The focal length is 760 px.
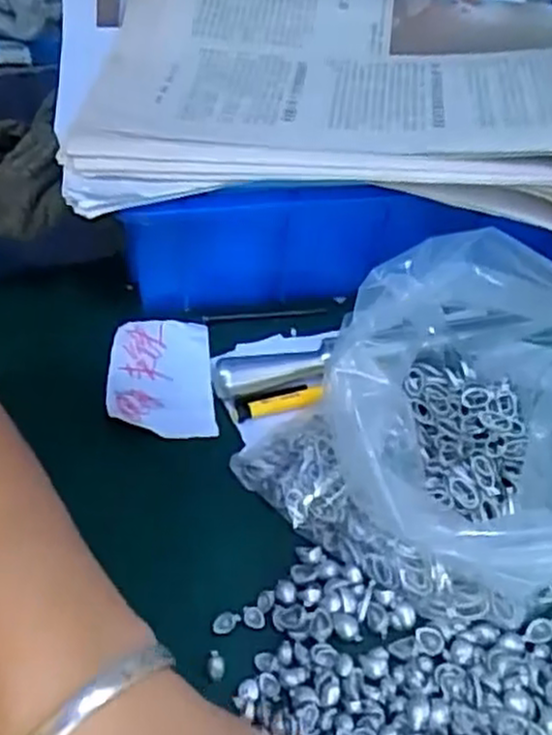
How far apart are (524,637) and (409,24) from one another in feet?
1.102

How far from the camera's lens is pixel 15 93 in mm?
514

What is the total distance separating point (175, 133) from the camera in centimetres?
36.1

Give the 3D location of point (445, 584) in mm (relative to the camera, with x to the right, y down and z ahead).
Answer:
(72, 92, 326)

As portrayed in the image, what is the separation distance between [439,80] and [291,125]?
8.3 centimetres

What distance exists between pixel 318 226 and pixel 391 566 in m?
0.178

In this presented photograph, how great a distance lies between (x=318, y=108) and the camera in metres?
0.378

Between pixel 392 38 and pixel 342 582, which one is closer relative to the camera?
pixel 342 582

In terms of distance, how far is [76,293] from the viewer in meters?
0.443

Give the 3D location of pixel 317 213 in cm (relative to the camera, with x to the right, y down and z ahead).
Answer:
(2.1, -7.9, 38.3)

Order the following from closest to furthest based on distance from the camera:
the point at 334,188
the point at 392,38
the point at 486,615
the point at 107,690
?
the point at 107,690 < the point at 486,615 < the point at 334,188 < the point at 392,38

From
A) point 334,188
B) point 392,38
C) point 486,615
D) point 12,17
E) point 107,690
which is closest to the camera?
point 107,690

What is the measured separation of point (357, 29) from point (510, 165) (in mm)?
145

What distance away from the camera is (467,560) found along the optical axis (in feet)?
1.066

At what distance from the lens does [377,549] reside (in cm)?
33.6

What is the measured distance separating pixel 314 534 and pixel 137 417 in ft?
0.348

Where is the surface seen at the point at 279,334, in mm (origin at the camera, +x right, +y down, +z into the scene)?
(2, -19, 425)

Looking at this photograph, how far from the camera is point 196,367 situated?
16.12 inches

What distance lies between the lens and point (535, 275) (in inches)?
13.11

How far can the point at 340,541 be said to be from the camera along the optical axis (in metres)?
0.342

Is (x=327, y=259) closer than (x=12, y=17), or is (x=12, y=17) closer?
(x=327, y=259)

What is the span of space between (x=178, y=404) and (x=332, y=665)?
0.486 ft

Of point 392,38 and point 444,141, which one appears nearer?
point 444,141
